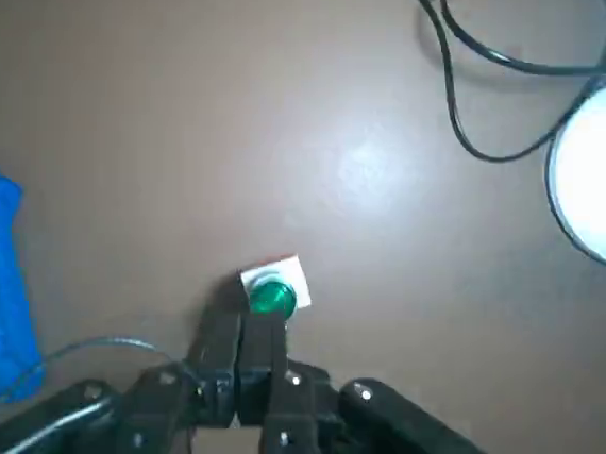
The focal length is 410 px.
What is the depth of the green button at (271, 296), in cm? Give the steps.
Actual size ≈ 2.5 cm
Opposite edges: (250, 292), (296, 302)
Size in the image = √((296 − 250)² + (302 − 292)²) = 47 px
Depth = focal length × actual size / size in the image = 410 × 2.5 / 47 = 21.8 cm
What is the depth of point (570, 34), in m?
0.29
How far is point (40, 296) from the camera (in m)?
0.30
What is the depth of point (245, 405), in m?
0.11
